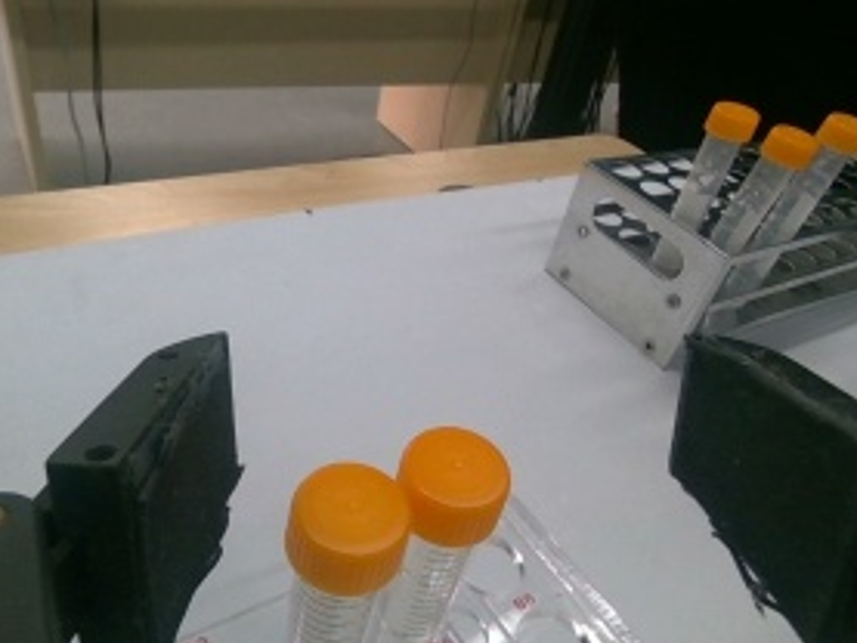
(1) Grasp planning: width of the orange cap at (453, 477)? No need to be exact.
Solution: Something like 0.02 meters.
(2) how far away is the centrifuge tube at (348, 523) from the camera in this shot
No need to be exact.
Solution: I'd say 0.11 meters.
